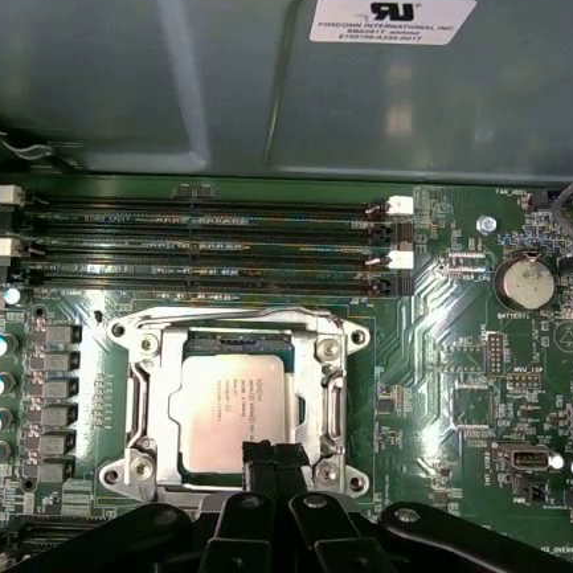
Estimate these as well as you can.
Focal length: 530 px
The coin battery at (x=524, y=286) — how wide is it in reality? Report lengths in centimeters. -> about 2.3 centimeters
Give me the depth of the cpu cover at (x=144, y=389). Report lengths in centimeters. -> about 19.8 centimeters
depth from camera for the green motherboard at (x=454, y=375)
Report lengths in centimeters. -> about 20.5 centimeters
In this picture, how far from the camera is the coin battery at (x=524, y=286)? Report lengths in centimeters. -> about 20.3 centimeters
